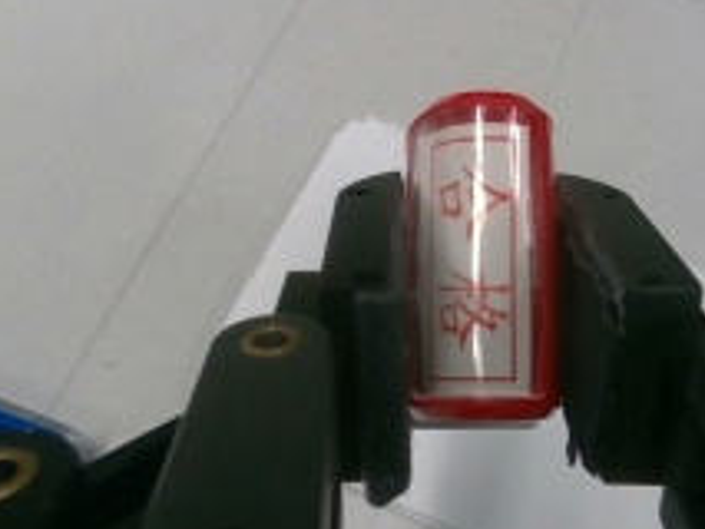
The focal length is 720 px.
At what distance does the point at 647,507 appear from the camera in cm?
19.0

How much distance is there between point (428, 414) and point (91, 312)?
0.141 meters

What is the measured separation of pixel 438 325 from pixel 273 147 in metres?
0.147

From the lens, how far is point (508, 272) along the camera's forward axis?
3.90 inches

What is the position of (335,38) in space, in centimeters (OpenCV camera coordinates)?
(-0.5, -7.7, 25.2)

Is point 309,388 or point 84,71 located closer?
point 309,388

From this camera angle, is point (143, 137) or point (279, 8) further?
point (279, 8)

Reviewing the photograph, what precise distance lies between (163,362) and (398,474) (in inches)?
5.18

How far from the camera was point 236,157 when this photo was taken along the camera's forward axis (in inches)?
9.19

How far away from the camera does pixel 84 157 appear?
23.3 cm

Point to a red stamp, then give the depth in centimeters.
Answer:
(481,262), 10.0 centimeters

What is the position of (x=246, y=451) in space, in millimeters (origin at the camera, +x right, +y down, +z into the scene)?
(-9, 16, 63)

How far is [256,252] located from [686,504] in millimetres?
161

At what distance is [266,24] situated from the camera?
0.831 ft

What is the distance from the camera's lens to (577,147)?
23.7cm

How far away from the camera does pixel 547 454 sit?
0.643 feet

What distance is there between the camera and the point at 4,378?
0.675ft
